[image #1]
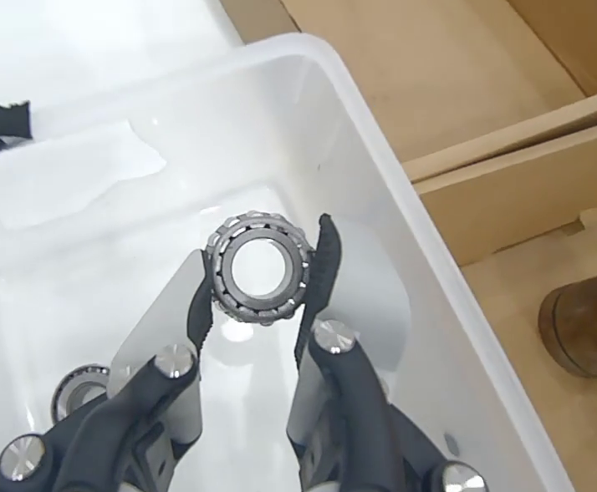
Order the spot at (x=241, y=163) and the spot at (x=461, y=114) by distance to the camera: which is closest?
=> The spot at (x=241, y=163) is in front.
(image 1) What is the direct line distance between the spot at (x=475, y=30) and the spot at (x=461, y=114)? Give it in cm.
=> Around 7.6 cm, point to point.
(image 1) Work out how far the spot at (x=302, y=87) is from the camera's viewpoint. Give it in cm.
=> 16.6 cm, roughly.
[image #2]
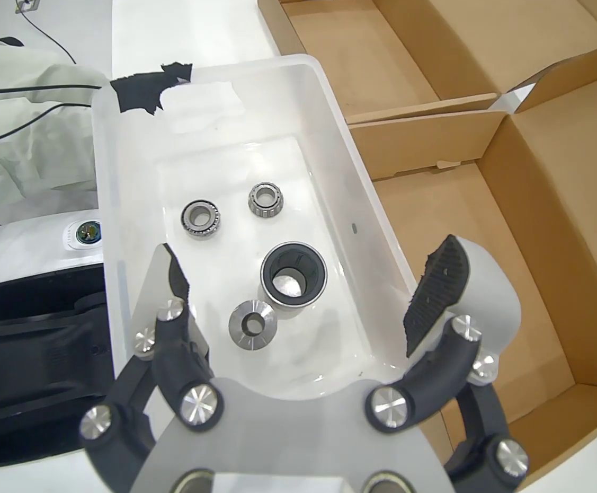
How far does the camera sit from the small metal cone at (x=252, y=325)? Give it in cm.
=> 20.2 cm from the camera.
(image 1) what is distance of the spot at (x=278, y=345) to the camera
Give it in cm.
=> 20.8 cm from the camera.
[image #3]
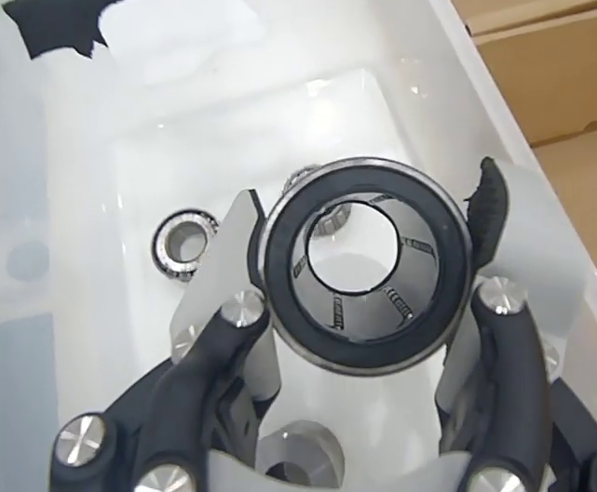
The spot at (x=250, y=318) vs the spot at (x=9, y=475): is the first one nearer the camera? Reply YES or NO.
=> YES
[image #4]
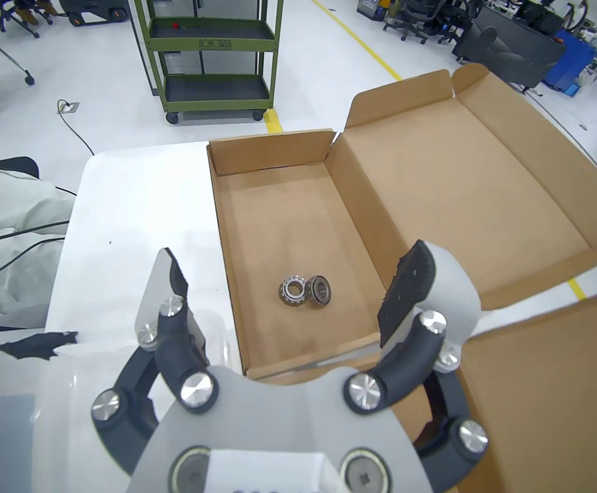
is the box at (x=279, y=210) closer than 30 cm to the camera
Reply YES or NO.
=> NO
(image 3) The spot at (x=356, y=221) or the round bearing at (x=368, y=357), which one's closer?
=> It looks like the round bearing at (x=368, y=357) is nearer.
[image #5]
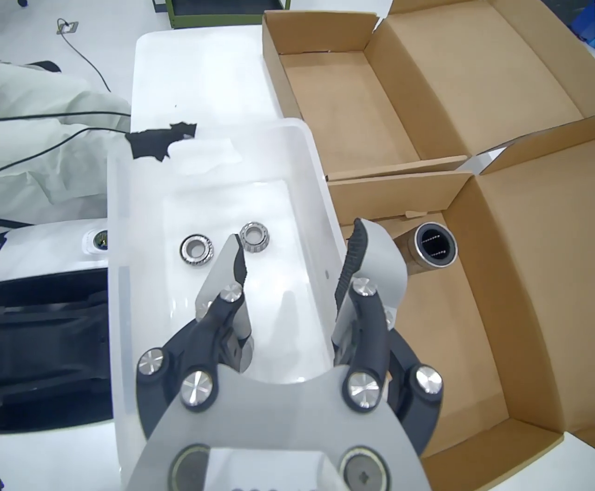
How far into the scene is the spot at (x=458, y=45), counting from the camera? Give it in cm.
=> It's 32.4 cm away.
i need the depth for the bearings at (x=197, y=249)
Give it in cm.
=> Around 26.9 cm.
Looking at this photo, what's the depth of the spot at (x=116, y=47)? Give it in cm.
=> 111.7 cm from the camera.
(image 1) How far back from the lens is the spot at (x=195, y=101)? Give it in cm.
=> That's 15.2 cm.
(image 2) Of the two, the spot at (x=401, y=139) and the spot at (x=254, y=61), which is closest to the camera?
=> The spot at (x=254, y=61), by the look of it.
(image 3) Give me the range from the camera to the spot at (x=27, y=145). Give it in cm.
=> Roughly 20.5 cm.
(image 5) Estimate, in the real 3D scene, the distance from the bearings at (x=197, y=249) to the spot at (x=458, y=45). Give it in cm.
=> approx 50.7 cm
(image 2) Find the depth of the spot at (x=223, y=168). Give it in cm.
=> 28.6 cm or so.
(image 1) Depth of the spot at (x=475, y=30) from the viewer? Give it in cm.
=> 29.2 cm from the camera.
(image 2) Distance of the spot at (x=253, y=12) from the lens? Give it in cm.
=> Roughly 36.2 cm.
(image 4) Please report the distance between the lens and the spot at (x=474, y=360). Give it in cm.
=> Its depth is about 19.5 cm.
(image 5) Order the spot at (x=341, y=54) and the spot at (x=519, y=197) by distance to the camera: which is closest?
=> The spot at (x=519, y=197) is nearer the lens.
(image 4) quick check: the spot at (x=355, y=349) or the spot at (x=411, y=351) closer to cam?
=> the spot at (x=411, y=351)
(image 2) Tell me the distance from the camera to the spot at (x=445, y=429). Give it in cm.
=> Estimated at 17.2 cm.
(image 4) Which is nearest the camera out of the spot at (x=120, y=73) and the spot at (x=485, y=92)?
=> Looks like the spot at (x=485, y=92).
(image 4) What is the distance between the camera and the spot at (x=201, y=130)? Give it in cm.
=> Somewhere near 130.0 cm.
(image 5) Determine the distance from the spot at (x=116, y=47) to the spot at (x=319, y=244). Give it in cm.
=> 168.9 cm or so.
